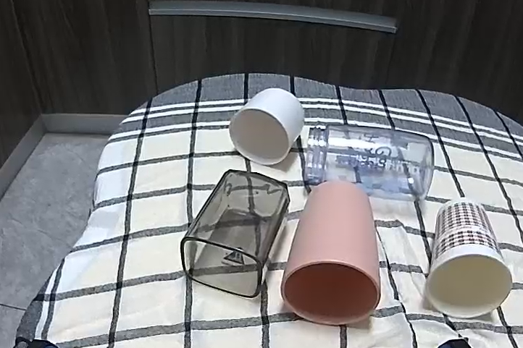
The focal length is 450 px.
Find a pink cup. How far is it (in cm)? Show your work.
Position in the image: (331, 283)
Edge pixels: (331, 181), (331, 324)
Apparent span = 324 - 181 = 143 px
Physical span: about 11.8 cm
Distance = focal length * physical span / apparent span = 450 * 11.8 / 143 = 37.1 cm
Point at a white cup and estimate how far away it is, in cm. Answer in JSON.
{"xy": [266, 126], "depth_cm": 43.8}
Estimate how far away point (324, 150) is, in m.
0.403
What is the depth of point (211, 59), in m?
1.061
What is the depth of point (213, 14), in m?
0.966
